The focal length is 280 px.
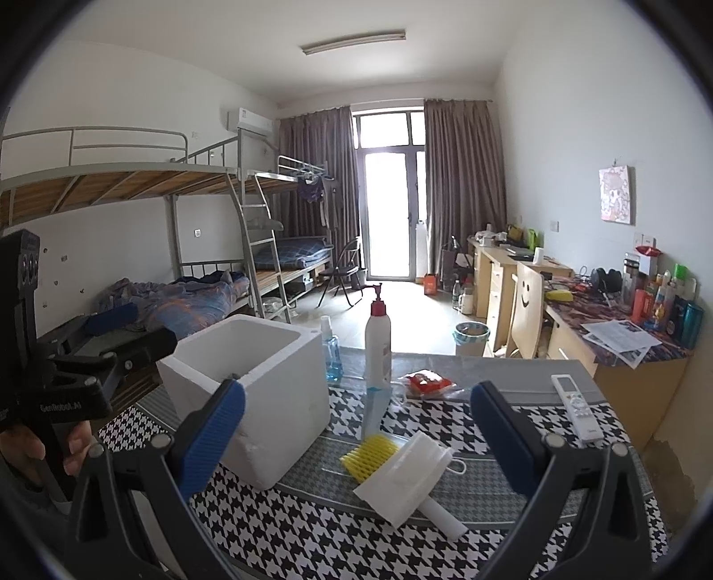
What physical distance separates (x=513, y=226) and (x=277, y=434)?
3.125 m

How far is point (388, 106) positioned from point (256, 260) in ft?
9.574

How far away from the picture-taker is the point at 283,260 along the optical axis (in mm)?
3256

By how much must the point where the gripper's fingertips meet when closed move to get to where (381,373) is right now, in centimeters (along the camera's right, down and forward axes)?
(4.1, 8.2, 32.6)

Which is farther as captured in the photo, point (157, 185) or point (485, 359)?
point (157, 185)

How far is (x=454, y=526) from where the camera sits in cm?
20.7

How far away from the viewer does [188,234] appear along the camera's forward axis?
97.57 inches

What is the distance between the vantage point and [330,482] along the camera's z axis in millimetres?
295

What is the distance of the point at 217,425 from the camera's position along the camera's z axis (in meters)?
0.081

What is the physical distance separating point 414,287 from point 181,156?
3.414 m

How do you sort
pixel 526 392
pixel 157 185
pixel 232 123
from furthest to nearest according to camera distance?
pixel 232 123
pixel 157 185
pixel 526 392

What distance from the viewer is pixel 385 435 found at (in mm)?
367

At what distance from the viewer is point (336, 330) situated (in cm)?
254.6

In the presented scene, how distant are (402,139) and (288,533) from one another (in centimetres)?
431.6

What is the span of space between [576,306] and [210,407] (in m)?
1.153

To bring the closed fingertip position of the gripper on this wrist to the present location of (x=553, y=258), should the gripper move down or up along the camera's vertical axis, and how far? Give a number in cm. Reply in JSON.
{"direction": "up", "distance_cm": 40.5}

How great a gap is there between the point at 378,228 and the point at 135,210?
3249 mm

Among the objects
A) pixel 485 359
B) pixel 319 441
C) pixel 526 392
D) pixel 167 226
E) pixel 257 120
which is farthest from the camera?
pixel 257 120

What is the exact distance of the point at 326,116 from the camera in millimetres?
3439

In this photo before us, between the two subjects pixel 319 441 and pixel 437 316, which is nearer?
pixel 319 441

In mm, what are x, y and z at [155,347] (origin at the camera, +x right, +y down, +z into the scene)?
(-120, 26, 129)

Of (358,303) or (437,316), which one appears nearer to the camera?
(437,316)

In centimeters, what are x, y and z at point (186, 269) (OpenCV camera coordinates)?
(-180.3, -35.8, 246.4)

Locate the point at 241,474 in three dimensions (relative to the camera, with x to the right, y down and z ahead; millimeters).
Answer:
(-147, 217, 276)

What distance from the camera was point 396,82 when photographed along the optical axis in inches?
117.73

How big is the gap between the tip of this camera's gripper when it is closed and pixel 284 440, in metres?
0.231

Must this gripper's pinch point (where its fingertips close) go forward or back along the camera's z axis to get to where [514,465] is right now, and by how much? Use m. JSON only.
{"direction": "back", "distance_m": 0.064}
